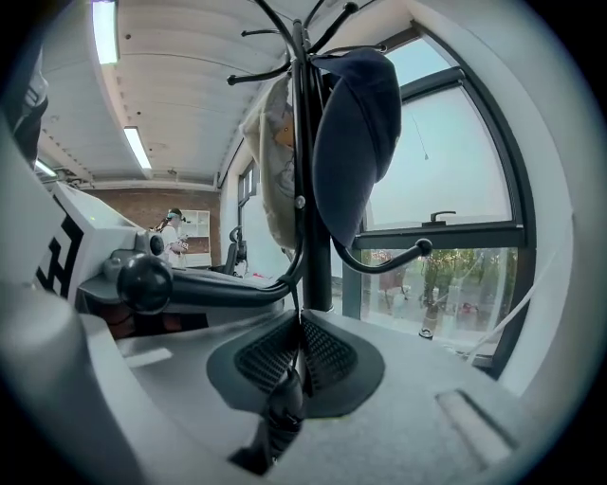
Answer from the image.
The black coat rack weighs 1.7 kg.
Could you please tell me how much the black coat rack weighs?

The black coat rack weighs 1.7 kg.

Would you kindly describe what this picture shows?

A fisheye view from a gripper shows a black stand with curved hooks holding a dark blue cap and a pale item, beside a window in a bright room with a person in the background.

I'm checking: the coat rack @ <318, 247> further than 3 inches from the camera? Yes or no?

Yes

Depth of the surface at <342, 278> from the viewer? I need it in inches. No need to be exact. Say it as you would aloud.

Thirty-four inches

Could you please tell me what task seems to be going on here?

Handling hats on a rack

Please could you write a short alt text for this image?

Wide-angle gripper view of a dark cap hanging on a black coat rack by a window.

